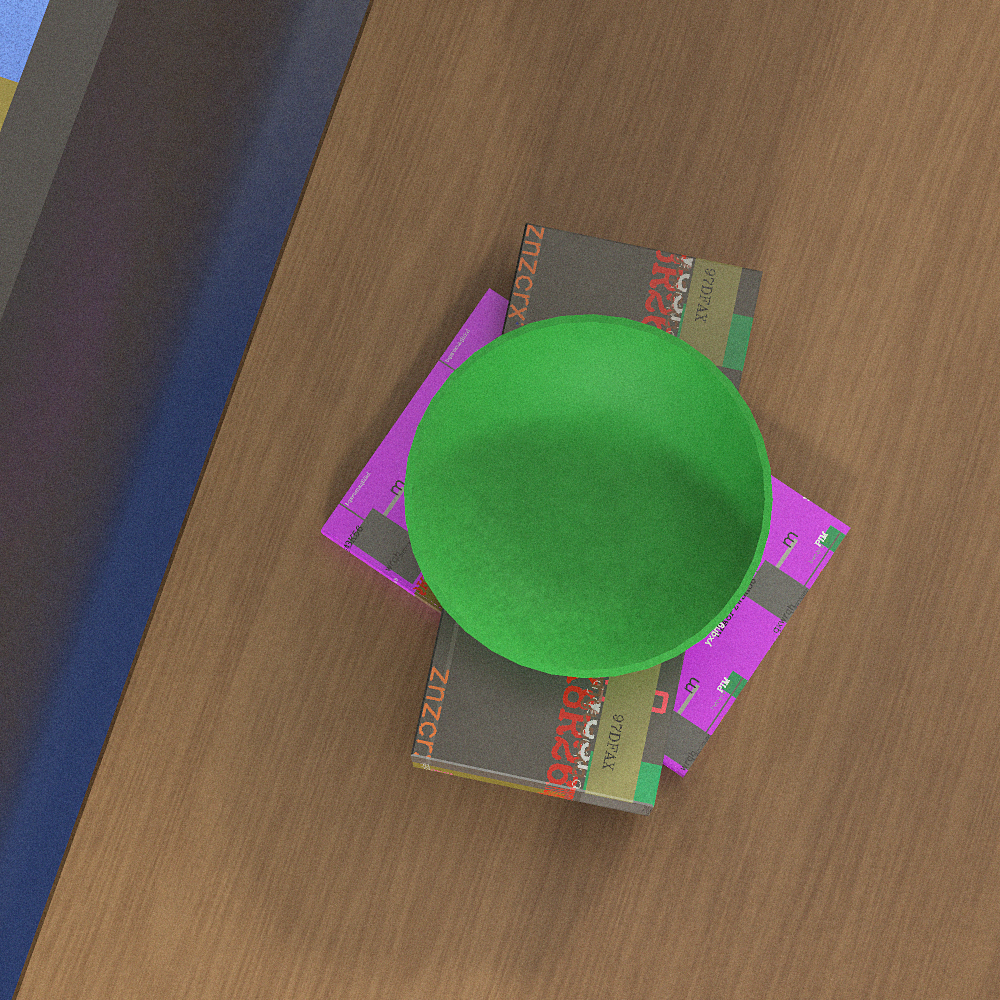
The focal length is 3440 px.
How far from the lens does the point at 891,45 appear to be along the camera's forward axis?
4.652ft

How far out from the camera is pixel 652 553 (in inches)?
51.92

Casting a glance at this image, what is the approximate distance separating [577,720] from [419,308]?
0.194m

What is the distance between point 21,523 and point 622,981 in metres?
0.341

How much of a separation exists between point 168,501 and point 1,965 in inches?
8.16

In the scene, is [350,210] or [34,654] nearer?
[34,654]

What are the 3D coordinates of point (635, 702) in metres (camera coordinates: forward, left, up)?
(1.313, -0.052, -0.077)

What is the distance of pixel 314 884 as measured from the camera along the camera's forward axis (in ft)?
4.465

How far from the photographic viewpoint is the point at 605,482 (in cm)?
132.3

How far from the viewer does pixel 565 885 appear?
4.465 ft

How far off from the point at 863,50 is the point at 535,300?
190 mm

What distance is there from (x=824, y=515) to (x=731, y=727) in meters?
0.093

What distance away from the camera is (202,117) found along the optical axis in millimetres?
1241

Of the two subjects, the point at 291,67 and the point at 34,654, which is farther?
the point at 291,67

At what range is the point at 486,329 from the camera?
4.556 ft

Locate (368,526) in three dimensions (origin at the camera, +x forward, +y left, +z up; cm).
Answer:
(137.5, 5.3, -1.1)

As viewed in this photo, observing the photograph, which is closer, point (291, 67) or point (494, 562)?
point (494, 562)

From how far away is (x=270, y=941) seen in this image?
1.357 meters

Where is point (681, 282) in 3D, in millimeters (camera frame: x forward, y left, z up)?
(1341, -71, 85)

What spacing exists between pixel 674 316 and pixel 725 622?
0.414ft

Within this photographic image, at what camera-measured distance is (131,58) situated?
108.1 cm
